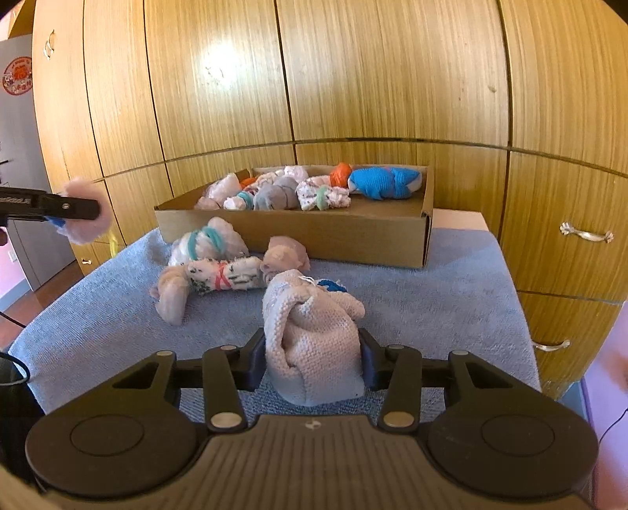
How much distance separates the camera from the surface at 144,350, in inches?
about 7.0 in

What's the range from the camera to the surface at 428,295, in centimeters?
about 19.7 cm

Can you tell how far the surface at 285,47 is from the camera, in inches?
about 14.0 in

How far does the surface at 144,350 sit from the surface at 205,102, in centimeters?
about 46.4 cm

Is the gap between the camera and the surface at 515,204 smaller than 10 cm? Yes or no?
no

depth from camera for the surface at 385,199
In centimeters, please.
about 37.3 cm

